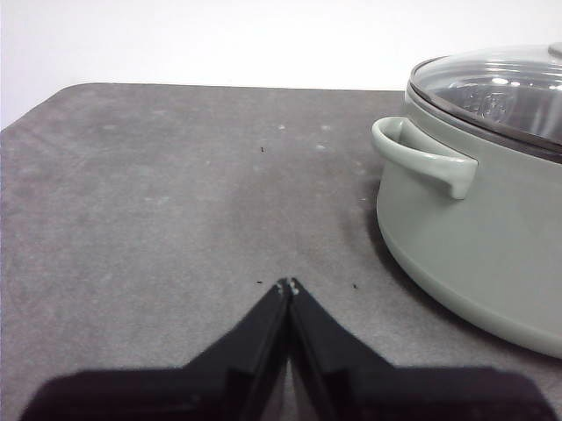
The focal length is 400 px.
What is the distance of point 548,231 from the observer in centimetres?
20.2

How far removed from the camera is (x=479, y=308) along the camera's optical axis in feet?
0.795

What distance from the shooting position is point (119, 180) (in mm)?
430

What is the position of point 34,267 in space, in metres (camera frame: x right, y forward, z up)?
(-0.195, 0.309, -0.043)

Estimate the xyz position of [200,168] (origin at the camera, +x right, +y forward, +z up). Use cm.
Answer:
(-10.0, 46.0, 4.9)

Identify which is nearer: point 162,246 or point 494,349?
point 494,349

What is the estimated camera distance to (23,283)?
0.960 feet

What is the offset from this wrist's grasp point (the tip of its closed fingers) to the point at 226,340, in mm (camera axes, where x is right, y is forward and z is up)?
(-14, -43, -2)

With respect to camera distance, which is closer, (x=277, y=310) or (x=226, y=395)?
(x=226, y=395)

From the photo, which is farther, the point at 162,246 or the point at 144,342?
the point at 162,246

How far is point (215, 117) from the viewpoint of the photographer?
23.95 inches

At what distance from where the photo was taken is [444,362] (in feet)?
0.822

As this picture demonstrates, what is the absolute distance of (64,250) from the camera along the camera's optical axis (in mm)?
327

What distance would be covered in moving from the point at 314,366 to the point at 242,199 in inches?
13.10

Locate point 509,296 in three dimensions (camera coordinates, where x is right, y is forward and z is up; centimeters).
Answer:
(12.5, 22.6, -4.9)

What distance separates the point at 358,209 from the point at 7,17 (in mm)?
680

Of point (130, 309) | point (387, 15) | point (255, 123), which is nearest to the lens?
point (130, 309)

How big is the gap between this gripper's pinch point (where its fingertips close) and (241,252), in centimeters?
20.5

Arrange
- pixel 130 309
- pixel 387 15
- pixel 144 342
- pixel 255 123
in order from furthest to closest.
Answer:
pixel 387 15, pixel 255 123, pixel 130 309, pixel 144 342

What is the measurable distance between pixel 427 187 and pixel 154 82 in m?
0.640

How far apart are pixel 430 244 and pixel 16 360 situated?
0.866ft

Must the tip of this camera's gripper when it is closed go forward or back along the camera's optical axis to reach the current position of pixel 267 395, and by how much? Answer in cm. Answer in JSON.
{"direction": "back", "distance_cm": 4.1}

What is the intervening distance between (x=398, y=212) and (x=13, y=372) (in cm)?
26.1

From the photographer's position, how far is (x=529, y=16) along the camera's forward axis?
69.0 centimetres

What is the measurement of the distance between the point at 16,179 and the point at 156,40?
393 millimetres

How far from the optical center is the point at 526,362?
0.252 meters

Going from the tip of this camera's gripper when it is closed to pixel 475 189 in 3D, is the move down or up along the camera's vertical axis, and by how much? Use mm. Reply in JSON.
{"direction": "up", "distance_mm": 38}
